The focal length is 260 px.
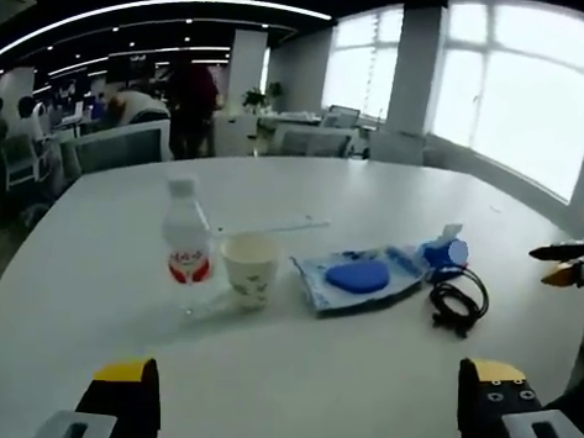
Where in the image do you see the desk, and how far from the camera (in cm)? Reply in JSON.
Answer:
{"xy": [309, 420], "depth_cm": 19.6}

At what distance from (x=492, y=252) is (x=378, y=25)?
410.3 centimetres

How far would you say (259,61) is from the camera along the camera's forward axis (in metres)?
4.85

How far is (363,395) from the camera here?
0.22 metres

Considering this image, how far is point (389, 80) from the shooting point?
312.5cm

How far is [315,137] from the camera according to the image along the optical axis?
1.17 m

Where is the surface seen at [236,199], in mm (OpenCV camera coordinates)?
(-133, -48, 618)

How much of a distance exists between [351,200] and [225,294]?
415mm

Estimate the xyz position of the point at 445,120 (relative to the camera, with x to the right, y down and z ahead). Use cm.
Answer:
(169.1, -116.6, 245.9)

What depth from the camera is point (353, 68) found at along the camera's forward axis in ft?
12.42

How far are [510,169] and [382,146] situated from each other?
4.655 feet

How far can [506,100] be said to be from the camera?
162.1 cm

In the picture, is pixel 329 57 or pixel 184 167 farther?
pixel 329 57

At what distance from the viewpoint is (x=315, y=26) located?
4.28 m

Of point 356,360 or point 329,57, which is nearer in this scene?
point 356,360

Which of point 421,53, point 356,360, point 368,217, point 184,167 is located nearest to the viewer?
point 356,360

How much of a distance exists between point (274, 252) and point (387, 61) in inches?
151.22

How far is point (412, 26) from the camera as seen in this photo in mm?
2449
